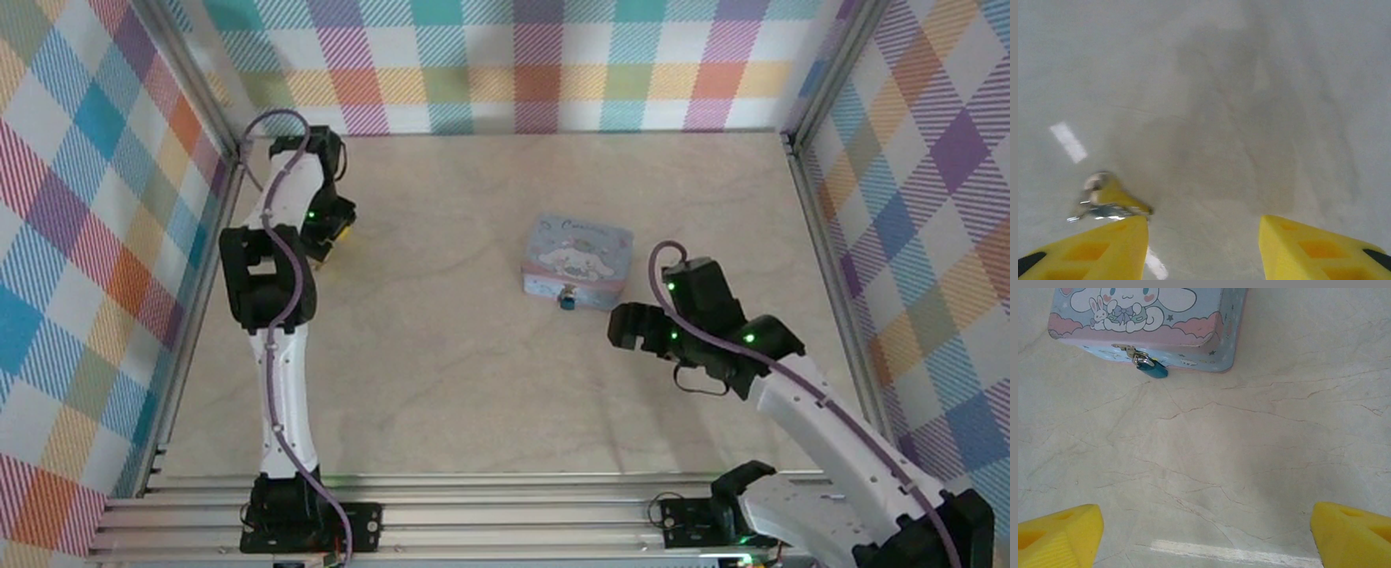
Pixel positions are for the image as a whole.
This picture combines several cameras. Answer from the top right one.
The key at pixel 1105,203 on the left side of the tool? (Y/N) Y
